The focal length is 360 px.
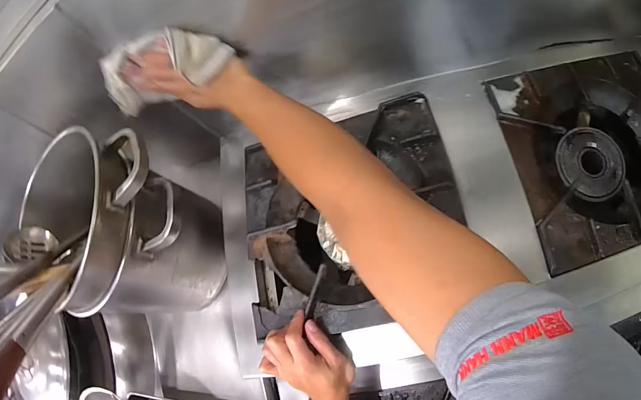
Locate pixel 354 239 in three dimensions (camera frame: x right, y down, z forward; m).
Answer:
(0.026, 0.030, 0.272)

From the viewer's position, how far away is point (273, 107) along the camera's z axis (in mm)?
363

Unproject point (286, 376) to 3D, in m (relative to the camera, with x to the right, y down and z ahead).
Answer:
(-0.049, 0.223, 0.414)

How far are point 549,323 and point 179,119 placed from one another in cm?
65.9

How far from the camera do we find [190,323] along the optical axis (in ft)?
2.041

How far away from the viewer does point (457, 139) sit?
0.468m

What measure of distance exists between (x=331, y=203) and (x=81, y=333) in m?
0.648

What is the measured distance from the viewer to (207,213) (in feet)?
1.943

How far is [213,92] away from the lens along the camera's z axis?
419 millimetres

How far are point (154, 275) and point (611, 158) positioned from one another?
71.6 centimetres

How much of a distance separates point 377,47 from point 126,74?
1.255 ft

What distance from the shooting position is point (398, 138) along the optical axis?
0.496 metres

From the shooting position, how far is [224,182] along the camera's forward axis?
59.4 cm

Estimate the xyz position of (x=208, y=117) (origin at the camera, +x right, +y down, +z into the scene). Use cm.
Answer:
(-20.5, -14.7, 61.3)

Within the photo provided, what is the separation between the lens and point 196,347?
59.8 centimetres

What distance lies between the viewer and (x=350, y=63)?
1.781 feet
